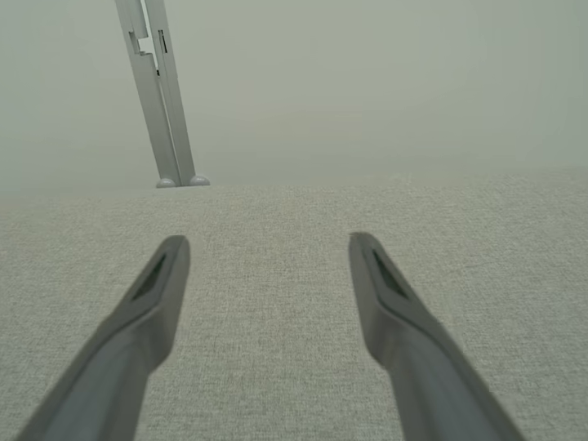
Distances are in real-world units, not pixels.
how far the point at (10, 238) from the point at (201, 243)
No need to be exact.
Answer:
0.19 m
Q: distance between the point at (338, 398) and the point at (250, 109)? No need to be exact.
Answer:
0.56 m
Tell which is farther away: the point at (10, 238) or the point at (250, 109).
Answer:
the point at (250, 109)
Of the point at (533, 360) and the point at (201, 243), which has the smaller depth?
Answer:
the point at (533, 360)
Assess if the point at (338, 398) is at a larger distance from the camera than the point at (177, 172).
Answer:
no
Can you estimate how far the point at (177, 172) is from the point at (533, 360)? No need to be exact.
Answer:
0.65 m
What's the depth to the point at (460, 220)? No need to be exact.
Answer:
0.36 m
